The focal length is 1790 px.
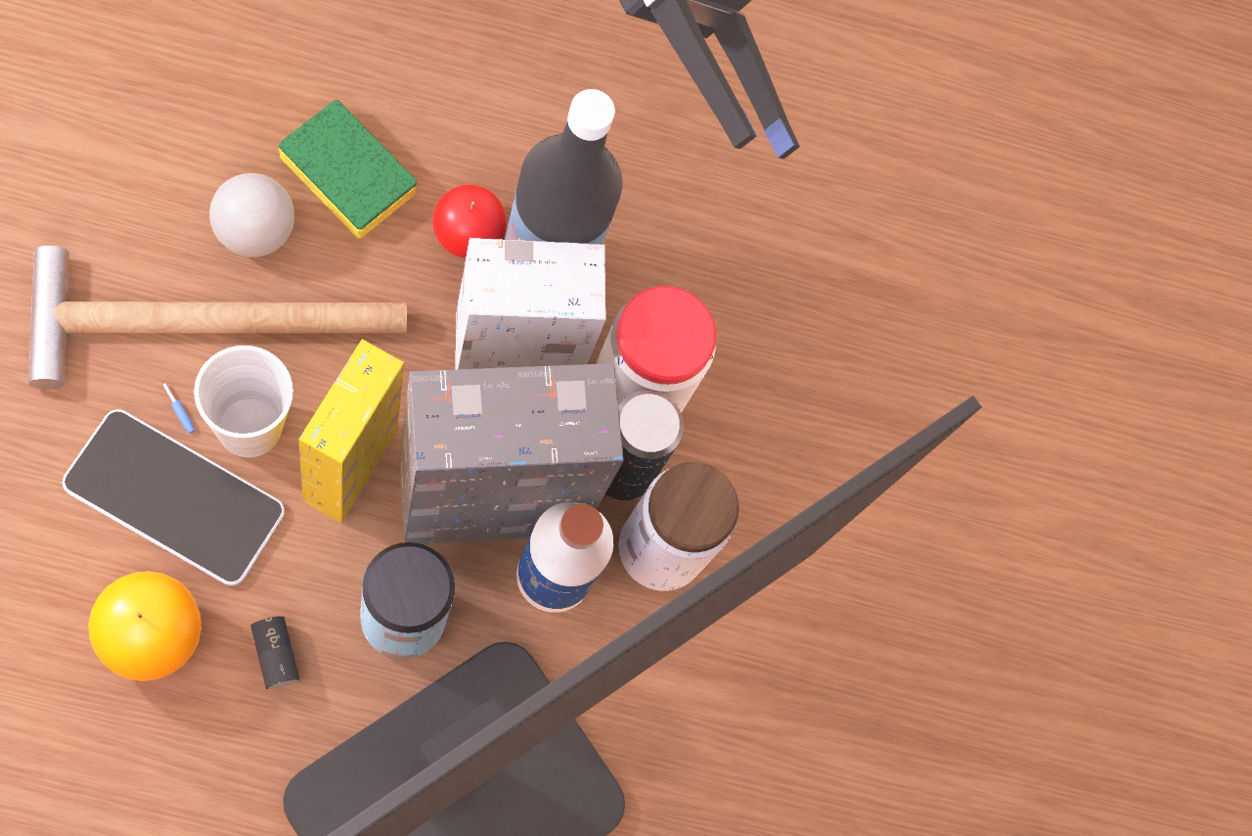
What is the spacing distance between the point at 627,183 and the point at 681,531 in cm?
36.9

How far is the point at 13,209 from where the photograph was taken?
4.718 ft

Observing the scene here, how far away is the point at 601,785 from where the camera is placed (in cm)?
136.7

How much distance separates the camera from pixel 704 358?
52.69 inches

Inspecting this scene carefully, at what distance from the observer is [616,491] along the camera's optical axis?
4.660ft

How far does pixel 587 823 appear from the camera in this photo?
4.451 ft

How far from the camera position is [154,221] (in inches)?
57.22

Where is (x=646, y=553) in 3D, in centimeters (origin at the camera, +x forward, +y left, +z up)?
(134.8, -1.5, -10.2)

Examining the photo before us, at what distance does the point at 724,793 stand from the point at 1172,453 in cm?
49.2

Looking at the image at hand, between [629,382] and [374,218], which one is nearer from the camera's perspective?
[629,382]

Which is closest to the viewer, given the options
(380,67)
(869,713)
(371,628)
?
(371,628)

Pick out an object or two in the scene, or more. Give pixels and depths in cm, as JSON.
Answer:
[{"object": "jar", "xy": [660, 344], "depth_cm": 133.6}, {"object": "box", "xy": [529, 303], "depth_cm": 131.0}]

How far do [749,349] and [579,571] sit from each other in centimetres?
30.3

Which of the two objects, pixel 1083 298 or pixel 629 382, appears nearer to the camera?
pixel 629 382

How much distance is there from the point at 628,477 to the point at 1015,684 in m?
0.366

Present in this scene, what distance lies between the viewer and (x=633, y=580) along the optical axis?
1.428 m

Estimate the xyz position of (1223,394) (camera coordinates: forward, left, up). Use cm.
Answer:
(155.7, -52.0, 2.1)

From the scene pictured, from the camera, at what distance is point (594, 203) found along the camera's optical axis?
4.242 feet
